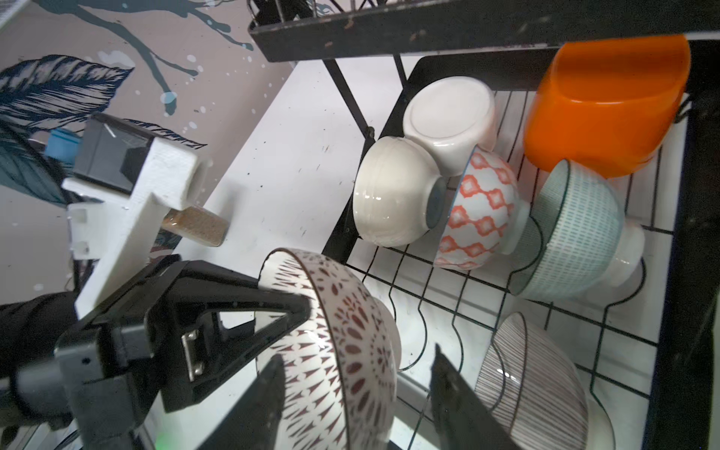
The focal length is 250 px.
The orange-diamond bowl at (x=483, y=210) to the striped bowl at (x=533, y=385), how far, in meters? Leave out the unit. Answer: 0.107
Teleop here, how wide is the orange-diamond bowl at (x=483, y=210) so I can set the jaws, in meters? Leave out the unit. Answer: 0.055
